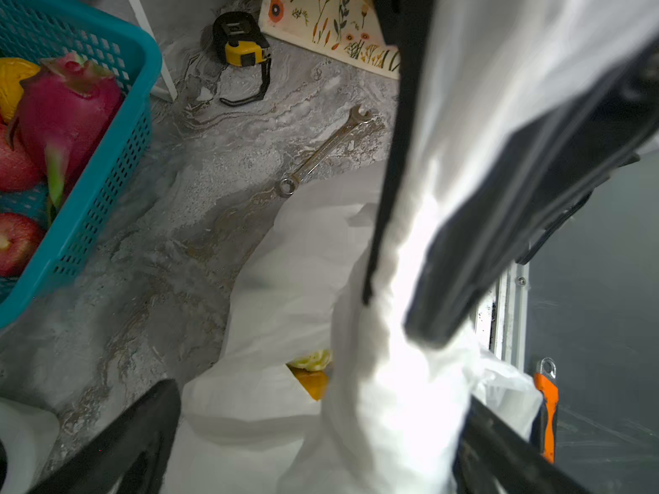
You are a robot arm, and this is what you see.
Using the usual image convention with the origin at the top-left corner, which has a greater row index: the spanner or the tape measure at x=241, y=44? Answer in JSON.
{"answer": "the spanner"}
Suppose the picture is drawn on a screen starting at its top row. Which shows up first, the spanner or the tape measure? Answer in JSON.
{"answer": "the tape measure"}
